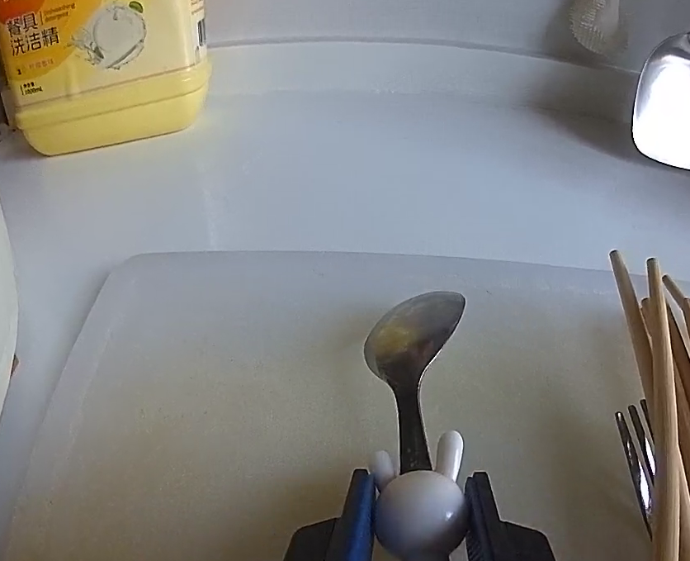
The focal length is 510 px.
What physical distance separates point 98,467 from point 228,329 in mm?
64

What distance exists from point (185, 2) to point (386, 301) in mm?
218

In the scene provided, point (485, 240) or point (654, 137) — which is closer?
point (485, 240)

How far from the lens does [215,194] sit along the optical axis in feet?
0.821

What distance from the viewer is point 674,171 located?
0.292 m

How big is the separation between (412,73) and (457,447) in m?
0.295

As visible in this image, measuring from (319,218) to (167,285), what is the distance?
0.077 m

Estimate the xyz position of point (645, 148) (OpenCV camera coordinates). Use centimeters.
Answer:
(19.2, -9.5, 28.5)

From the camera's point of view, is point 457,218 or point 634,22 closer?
point 457,218

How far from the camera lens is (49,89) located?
10.34 inches

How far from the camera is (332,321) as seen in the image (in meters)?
0.172

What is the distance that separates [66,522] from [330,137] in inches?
9.49

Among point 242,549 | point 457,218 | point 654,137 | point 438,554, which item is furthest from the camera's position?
point 654,137

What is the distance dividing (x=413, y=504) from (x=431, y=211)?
6.31 inches

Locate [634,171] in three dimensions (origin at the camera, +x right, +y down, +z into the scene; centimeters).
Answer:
(18.2, -7.7, 28.3)

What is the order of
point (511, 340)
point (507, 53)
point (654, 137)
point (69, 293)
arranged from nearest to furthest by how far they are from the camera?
point (511, 340) < point (69, 293) < point (654, 137) < point (507, 53)

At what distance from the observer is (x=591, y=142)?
1.012ft

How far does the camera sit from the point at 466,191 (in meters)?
0.251

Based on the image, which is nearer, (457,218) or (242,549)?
(242,549)

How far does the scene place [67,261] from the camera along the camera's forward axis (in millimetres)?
218

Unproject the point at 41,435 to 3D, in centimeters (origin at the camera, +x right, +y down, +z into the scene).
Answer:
(-10.2, 4.5, 14.0)

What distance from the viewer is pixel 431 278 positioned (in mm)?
188

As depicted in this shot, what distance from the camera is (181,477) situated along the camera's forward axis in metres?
0.130
